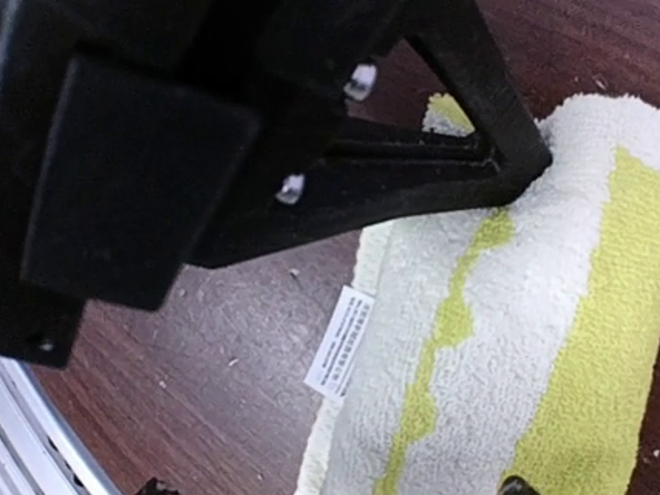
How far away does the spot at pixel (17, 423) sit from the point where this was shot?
0.218 metres
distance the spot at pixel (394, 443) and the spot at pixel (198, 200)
0.078 metres
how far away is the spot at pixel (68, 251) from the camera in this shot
0.045 metres
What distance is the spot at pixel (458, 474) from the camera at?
0.096 metres
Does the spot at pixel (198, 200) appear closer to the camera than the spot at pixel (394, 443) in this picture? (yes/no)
yes
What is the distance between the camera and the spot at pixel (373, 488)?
0.102 metres
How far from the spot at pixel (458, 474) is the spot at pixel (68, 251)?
0.085 metres
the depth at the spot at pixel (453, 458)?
0.098 metres
